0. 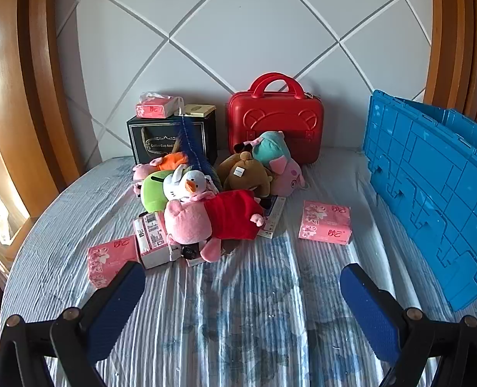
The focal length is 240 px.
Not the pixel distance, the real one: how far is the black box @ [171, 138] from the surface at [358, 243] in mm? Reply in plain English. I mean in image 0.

538 mm or so.

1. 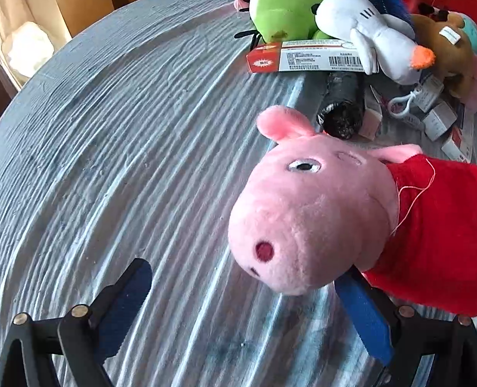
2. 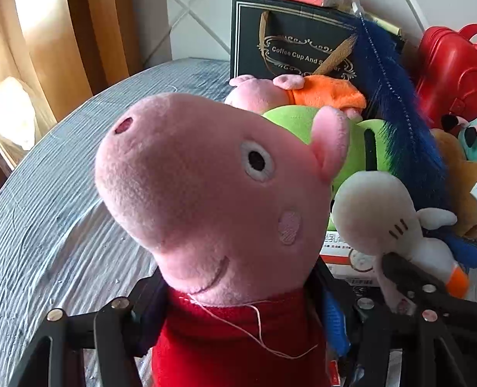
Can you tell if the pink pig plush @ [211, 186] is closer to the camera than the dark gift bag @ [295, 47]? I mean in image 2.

Yes

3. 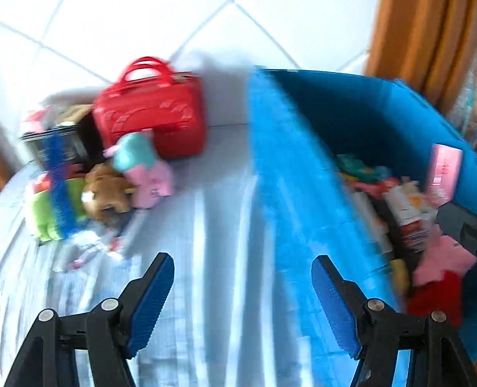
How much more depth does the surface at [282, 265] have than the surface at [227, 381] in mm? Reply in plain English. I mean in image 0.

By about 169 mm.

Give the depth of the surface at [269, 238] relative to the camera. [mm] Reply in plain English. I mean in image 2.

It's 81 mm away.

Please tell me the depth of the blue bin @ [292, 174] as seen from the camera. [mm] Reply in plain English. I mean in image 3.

The camera is 303 mm from the blue bin @ [292, 174].

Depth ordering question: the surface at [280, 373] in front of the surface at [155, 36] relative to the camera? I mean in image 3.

Yes

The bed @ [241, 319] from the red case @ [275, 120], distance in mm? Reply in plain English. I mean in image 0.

It's about 482 mm.

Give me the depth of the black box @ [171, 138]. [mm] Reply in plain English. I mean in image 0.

Around 619 mm.

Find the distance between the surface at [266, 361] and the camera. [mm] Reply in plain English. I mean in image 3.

Close to 346 mm.

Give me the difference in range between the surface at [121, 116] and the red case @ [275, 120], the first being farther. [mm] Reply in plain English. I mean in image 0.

161 mm farther.

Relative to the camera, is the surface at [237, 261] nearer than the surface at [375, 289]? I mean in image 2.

Yes

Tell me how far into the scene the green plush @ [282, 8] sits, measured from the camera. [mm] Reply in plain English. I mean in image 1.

Its depth is about 203 mm.

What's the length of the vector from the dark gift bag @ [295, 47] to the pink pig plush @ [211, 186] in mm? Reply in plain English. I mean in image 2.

Approximately 349 mm.

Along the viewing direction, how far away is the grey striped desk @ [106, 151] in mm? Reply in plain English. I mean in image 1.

Around 199 mm.

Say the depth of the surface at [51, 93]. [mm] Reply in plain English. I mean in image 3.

Looks like 552 mm.

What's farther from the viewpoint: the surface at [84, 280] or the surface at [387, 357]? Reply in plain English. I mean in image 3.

The surface at [84, 280].

